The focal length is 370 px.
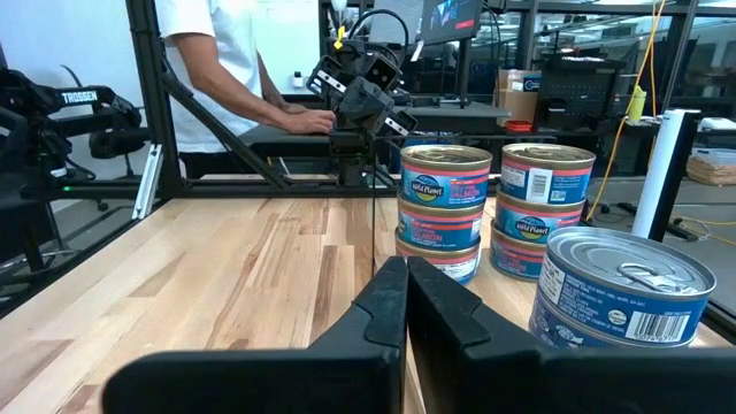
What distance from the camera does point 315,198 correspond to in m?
0.759

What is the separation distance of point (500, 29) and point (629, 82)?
153.5cm

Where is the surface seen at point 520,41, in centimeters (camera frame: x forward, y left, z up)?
(339.4, -132.2, 151.0)

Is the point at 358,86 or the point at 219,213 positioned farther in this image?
the point at 219,213

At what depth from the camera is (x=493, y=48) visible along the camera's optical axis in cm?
341.4

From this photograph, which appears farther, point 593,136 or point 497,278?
point 593,136

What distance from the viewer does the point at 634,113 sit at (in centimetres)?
226.4

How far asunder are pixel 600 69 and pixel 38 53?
3774 millimetres

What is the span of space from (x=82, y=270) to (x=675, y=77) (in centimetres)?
435.6

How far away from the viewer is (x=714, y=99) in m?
3.448

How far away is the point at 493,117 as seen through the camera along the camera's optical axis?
1.052 metres

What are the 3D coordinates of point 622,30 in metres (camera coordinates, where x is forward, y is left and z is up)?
(3.346, -2.230, 1.599)

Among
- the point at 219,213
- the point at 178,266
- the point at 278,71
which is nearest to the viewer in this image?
the point at 178,266

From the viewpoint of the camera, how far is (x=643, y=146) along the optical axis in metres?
3.395

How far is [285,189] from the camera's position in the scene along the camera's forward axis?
0.750 m

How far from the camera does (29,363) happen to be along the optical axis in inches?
12.62

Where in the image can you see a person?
(230, 69)

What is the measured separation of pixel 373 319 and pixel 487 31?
3813 mm
